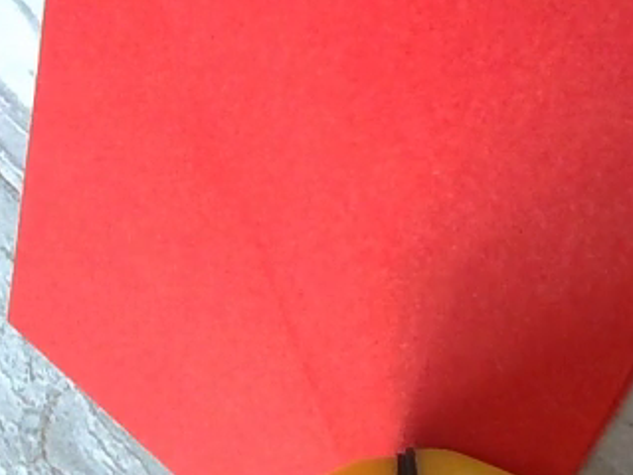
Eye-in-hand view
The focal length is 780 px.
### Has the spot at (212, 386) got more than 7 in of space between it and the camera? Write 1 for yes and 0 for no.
0

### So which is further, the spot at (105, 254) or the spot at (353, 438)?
the spot at (105, 254)

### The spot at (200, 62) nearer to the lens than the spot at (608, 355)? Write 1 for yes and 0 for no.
0

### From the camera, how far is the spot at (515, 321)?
3.1 in

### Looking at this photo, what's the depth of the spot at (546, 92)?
2.8 in

